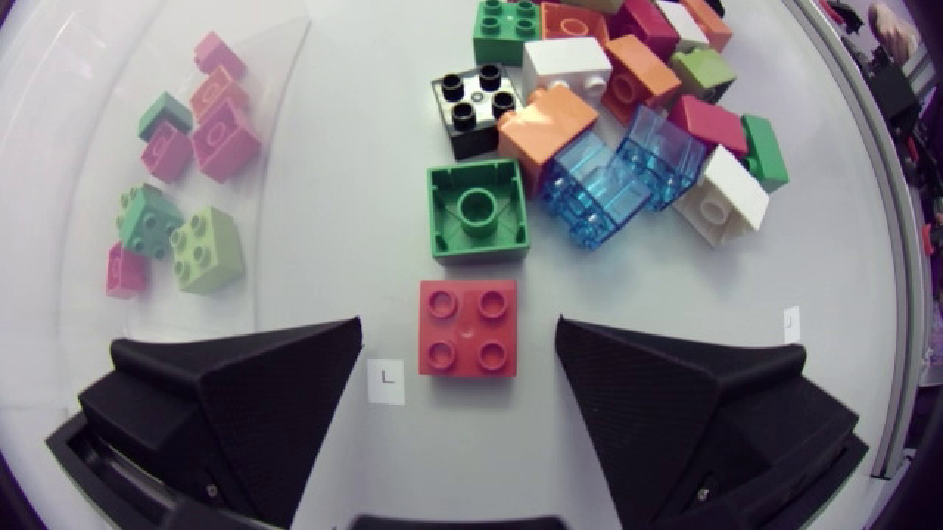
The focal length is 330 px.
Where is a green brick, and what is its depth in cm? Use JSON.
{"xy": [475, 209], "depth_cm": 11.7}
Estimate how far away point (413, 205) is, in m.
0.14
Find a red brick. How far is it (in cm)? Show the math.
Position in the image: (467, 327)
Opposite edges: (419, 329), (516, 329)
Size in the image = 516 - 419 = 97 px
Actual size ≈ 3.1 cm
Distance = focal length * actual size / size in the image = 330 * 3.1 / 97 = 10.5 cm
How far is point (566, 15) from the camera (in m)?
0.13
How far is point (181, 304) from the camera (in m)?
0.14
